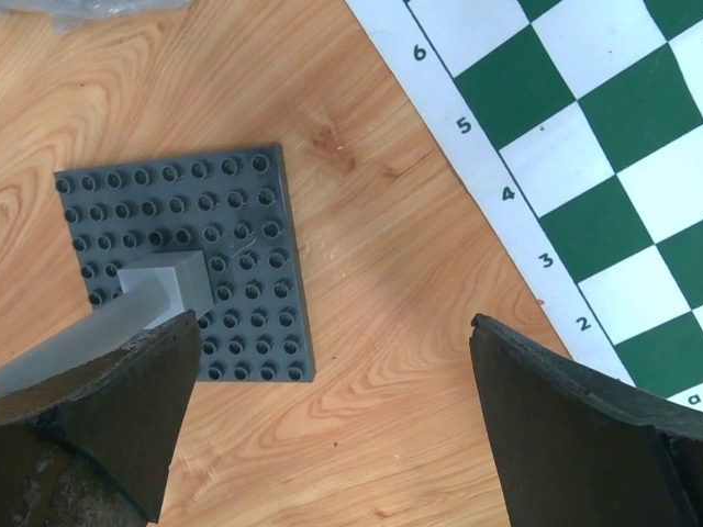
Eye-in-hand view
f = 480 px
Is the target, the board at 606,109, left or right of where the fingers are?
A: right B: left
A: right
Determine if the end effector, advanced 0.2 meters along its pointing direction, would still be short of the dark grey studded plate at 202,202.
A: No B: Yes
A: No
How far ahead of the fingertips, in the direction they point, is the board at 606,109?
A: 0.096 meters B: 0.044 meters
A: 0.096 meters
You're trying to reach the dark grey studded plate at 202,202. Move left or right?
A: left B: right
A: left
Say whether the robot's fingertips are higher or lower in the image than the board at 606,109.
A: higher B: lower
B: lower
